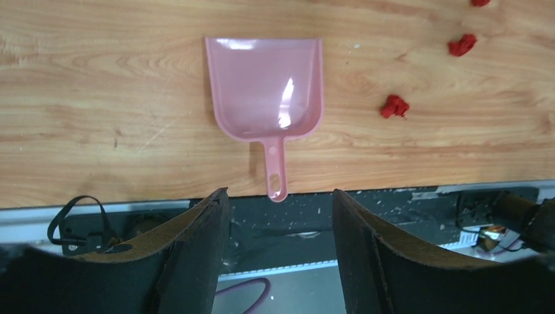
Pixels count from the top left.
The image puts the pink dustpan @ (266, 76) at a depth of 36.4 centimeters.
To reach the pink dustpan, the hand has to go left.
